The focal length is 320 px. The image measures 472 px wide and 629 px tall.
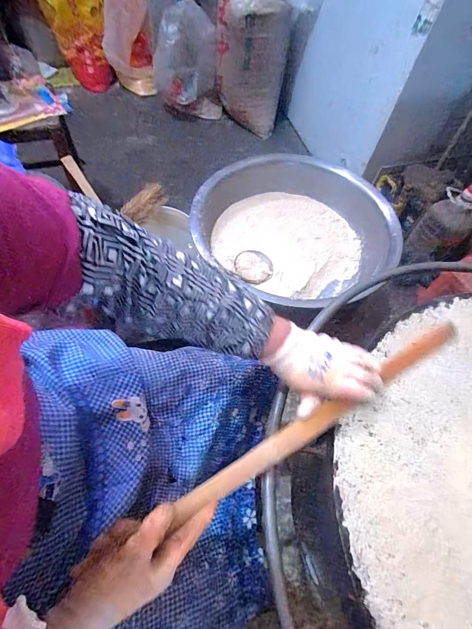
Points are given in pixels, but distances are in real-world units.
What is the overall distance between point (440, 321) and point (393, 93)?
966 mm

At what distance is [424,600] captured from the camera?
35.1 cm

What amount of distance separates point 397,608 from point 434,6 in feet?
4.095

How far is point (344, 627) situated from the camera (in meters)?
0.349

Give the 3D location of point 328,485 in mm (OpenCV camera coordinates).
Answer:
(118, 218, 410)

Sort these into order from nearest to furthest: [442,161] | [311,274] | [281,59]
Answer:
[311,274] → [442,161] → [281,59]

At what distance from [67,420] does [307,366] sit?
0.328m

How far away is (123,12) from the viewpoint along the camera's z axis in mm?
1545

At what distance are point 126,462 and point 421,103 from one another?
135.1 centimetres

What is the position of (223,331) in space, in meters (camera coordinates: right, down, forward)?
(-0.015, 0.020, 0.388)

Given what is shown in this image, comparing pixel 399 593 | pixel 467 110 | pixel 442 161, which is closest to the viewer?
pixel 399 593

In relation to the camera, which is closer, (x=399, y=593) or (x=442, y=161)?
(x=399, y=593)

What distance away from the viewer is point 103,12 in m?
1.596

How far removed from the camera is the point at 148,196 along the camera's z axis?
0.828 meters

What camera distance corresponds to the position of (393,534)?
38.0 cm

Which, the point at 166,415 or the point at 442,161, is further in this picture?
the point at 442,161

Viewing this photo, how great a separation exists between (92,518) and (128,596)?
0.130 m

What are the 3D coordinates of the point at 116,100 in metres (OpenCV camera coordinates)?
(-0.672, -1.205, 1.809)

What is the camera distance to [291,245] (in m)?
0.897

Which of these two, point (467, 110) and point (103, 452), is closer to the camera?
point (103, 452)

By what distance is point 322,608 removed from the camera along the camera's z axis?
358mm

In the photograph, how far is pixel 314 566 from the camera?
377mm

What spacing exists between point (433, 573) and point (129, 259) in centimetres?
47.6
